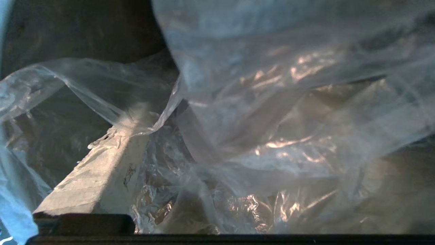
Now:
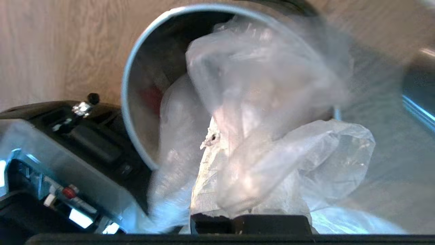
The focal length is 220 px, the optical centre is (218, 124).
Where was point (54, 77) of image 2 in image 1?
out of view
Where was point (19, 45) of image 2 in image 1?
out of view
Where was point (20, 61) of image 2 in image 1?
out of view
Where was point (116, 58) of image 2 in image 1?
out of view
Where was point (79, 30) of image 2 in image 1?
out of view
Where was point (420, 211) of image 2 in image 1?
out of view
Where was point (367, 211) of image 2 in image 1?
out of view
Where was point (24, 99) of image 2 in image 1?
out of view
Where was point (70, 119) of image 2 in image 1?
out of view
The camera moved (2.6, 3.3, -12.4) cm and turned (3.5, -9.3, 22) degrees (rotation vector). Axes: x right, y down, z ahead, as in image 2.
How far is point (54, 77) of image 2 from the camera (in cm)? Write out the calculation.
Same point in image 1: out of view, so can't triangulate
Depth by eye ≈ 63.6 cm
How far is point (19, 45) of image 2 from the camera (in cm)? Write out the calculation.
Same point in image 1: out of view, so can't triangulate
Depth by eye ≈ 62.0 cm
